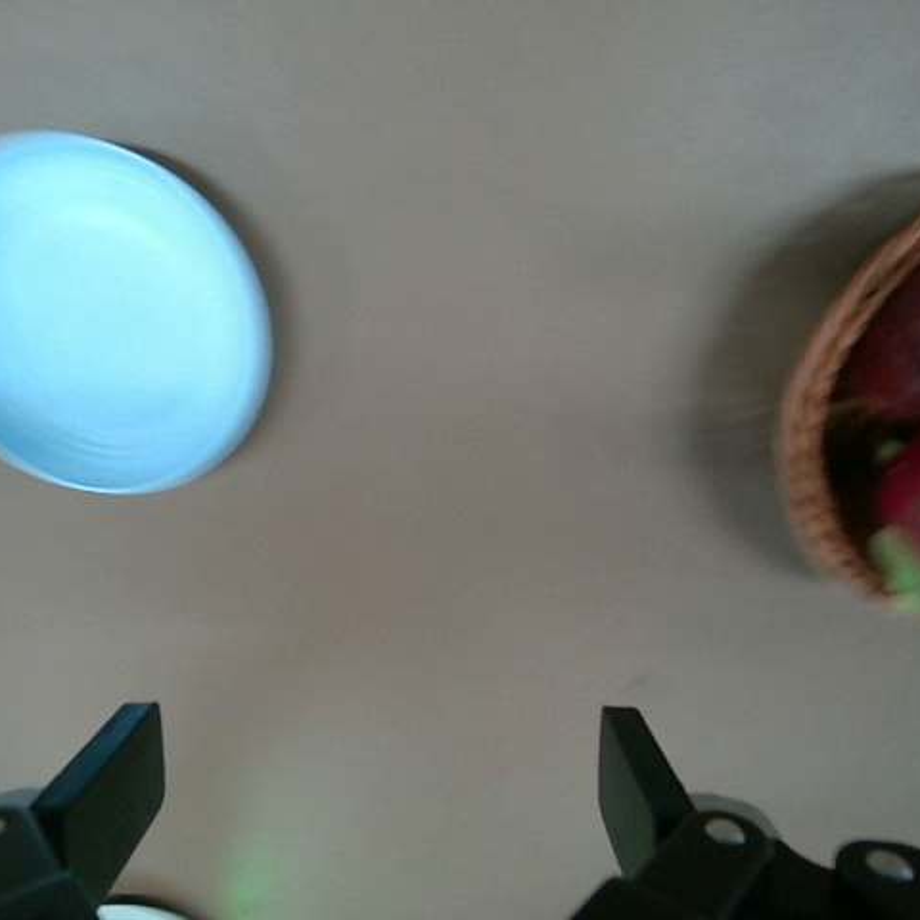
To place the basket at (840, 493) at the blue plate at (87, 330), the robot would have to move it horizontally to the left in the image.
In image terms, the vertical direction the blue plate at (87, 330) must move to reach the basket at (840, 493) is down.
